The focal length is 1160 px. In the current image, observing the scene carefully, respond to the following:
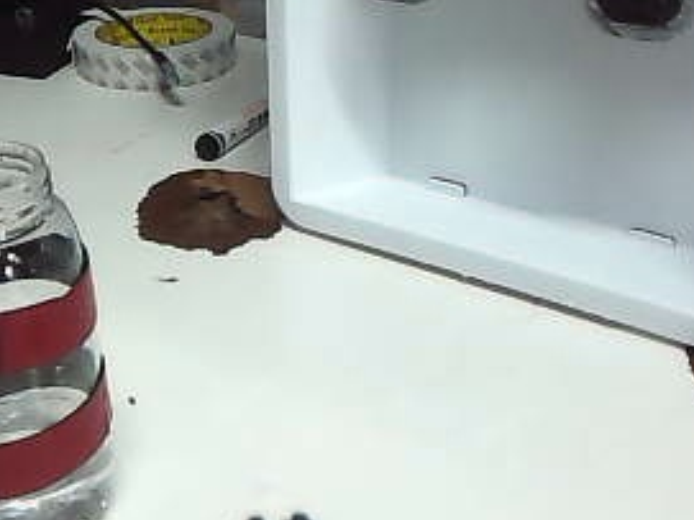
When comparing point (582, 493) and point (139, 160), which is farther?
point (139, 160)

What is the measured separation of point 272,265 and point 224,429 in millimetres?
133

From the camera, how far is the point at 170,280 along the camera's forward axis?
548 mm

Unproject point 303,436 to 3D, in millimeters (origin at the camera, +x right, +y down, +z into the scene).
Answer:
(-17, 67, 439)

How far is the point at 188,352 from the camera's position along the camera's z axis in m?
0.492

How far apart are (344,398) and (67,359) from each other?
0.139 metres

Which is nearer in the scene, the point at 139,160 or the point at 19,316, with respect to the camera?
the point at 19,316

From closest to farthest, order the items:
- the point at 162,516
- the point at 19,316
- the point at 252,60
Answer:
the point at 19,316
the point at 162,516
the point at 252,60

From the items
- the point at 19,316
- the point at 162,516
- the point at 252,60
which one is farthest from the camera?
the point at 252,60

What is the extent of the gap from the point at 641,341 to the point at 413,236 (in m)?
0.115

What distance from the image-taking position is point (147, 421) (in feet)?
1.469

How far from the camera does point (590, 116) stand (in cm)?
52.7

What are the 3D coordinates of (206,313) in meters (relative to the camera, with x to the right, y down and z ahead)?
(-0.063, 0.024, 0.521)

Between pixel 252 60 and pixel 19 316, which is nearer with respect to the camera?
pixel 19 316

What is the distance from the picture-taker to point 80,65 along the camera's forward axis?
82.6 cm

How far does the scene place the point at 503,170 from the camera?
568mm

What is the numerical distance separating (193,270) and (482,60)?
169 millimetres

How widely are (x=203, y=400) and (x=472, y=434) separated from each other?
4.16 inches

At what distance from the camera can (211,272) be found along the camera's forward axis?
1.823ft

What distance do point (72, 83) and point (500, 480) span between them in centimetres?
51.1

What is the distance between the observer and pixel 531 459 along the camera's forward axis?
43.1 cm

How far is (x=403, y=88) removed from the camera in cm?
57.7

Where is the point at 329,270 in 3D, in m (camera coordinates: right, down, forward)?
(-0.009, 0.005, 0.558)
